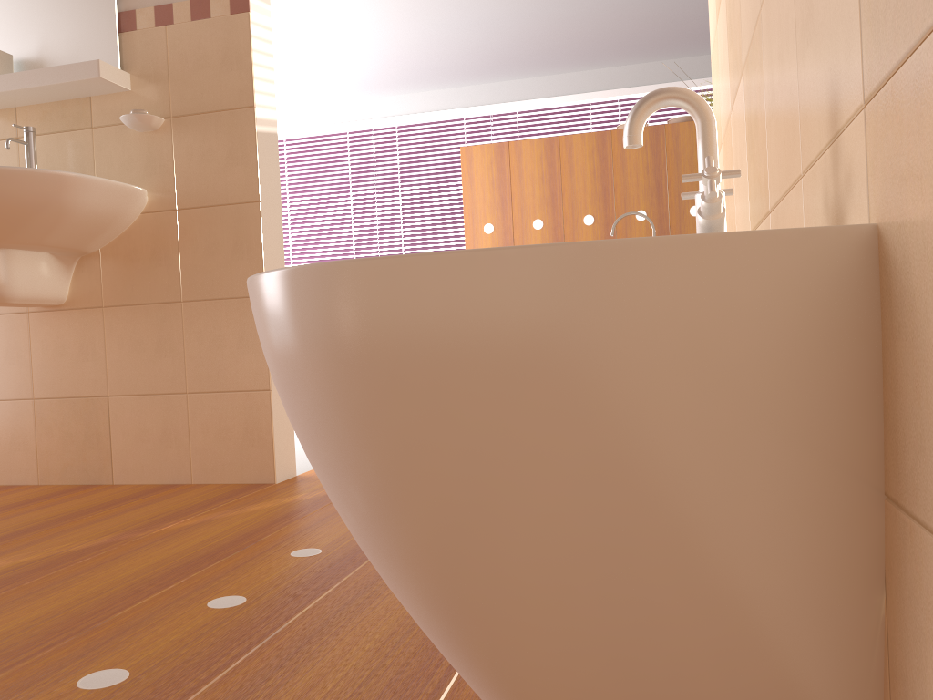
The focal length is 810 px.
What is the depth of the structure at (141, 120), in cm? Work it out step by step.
Opposite edges: (122, 115), (157, 129)
Actual size ≈ 10.9 cm
Apparent size = √((157 − 122)² + (129 − 115)²) = 38 px
Depth = focal length × actual size ÷ apparent size = 810 × 10.9 ÷ 38 = 232.3 cm
